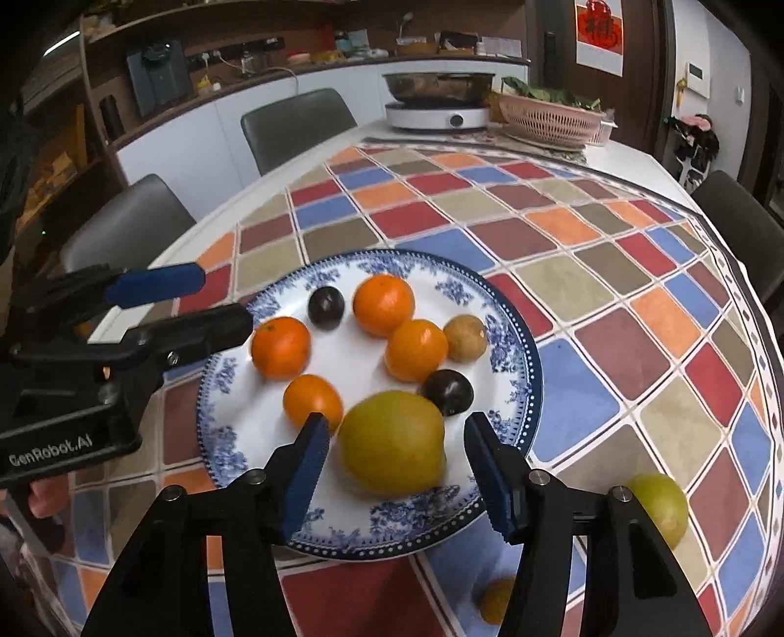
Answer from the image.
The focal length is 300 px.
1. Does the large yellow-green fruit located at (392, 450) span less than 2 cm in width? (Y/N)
N
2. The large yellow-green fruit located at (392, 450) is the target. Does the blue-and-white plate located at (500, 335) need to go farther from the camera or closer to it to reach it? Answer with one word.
closer
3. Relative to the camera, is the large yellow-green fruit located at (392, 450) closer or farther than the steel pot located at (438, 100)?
closer
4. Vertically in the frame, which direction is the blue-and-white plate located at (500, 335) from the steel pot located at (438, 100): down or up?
down
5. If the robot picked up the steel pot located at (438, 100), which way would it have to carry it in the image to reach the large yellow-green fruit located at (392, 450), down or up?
down
